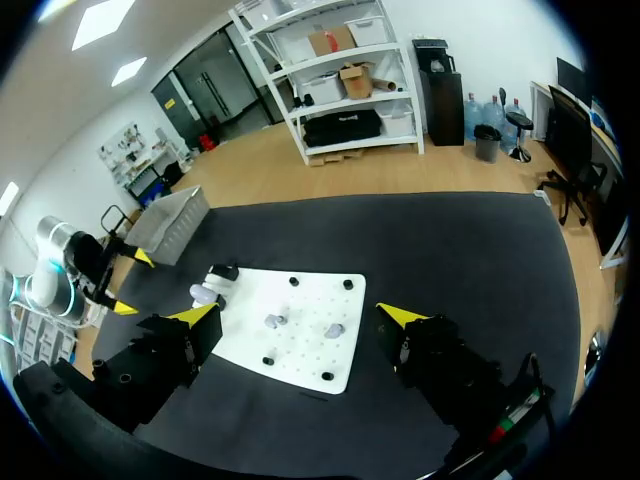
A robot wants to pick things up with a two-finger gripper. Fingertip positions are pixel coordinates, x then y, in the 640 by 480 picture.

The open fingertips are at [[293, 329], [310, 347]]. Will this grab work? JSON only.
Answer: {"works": false, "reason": "misses"}

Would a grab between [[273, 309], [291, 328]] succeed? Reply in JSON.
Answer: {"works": true}

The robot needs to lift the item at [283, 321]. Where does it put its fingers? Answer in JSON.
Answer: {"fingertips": [[272, 312], [281, 335]]}

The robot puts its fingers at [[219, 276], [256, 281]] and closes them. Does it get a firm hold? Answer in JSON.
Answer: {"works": false, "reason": "finger_hits_object"}

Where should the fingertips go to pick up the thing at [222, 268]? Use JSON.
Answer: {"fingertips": [[223, 285], [231, 264]]}

